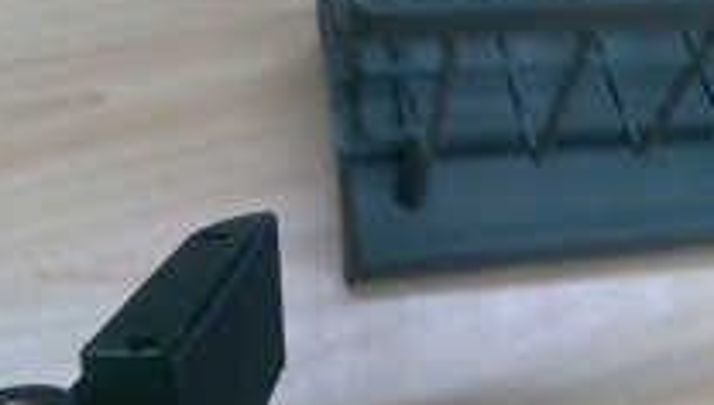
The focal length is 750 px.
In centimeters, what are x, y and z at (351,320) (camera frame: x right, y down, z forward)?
(-0.1, 3.3, 20.5)

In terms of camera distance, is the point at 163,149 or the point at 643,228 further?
the point at 163,149

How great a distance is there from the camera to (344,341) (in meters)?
0.202

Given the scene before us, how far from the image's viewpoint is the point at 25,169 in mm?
227

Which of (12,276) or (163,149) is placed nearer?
(12,276)

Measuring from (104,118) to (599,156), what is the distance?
5.87 inches

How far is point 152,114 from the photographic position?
238mm

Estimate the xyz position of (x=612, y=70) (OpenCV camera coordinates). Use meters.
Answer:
(0.075, -0.039, 0.213)

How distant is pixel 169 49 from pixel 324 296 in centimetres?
10.1

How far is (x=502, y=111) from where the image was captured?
207 millimetres

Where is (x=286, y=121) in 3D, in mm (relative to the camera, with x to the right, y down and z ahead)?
(-21, -25, 239)

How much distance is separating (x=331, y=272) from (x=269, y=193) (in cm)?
3.2

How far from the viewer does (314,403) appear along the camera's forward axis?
194mm

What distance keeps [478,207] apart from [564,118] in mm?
34

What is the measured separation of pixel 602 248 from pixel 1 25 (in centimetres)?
20.3

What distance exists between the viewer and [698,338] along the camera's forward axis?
0.205m

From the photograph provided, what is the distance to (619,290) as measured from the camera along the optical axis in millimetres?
212

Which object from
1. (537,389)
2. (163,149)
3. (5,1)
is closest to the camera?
(537,389)

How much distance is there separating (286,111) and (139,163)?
4.7cm

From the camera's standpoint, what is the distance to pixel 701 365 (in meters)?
0.200

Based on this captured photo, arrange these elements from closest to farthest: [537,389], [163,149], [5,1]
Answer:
[537,389] < [163,149] < [5,1]

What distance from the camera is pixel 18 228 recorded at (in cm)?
21.7

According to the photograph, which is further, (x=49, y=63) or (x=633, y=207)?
(x=49, y=63)
